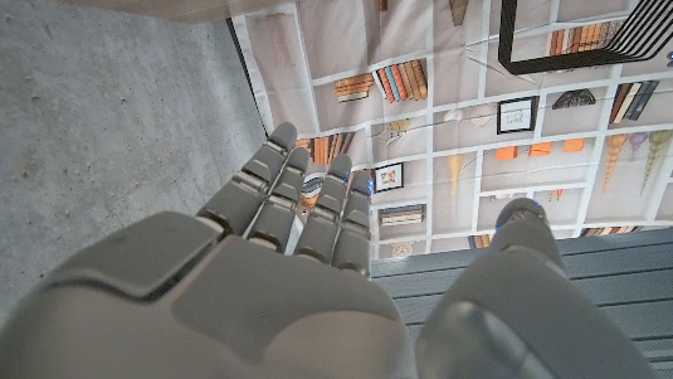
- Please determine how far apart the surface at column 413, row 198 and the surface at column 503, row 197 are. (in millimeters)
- roughly 306 mm
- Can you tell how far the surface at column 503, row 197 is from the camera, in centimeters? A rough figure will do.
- roughly 99 cm
